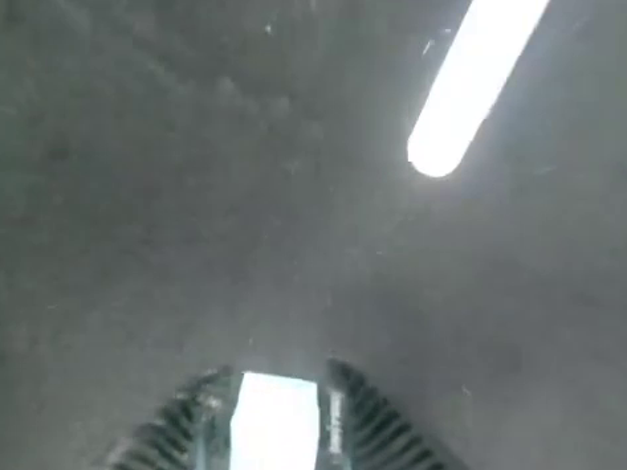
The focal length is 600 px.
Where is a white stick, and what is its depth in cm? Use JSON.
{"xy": [475, 78], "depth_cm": 13.8}
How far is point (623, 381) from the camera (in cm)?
17.1
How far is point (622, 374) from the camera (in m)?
0.170
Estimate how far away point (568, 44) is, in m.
0.136
